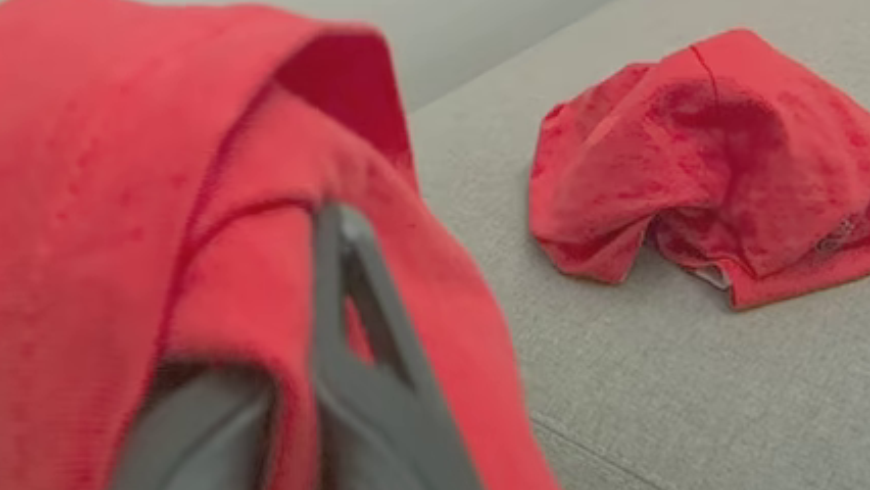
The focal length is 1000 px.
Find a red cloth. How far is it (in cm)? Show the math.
Pixel: (711, 154)
Edges: (677, 52), (760, 302)
Size in pixels = sqrt((760 - 677)^2 + (302 - 52)^2) = 263 px
True size ≈ 13.0 cm
Depth = focal length * true size / size in pixels = 1000 * 13.0 / 263 = 49.4 cm
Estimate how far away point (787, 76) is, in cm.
50.1
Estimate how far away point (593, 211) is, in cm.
50.2
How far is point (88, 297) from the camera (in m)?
0.084
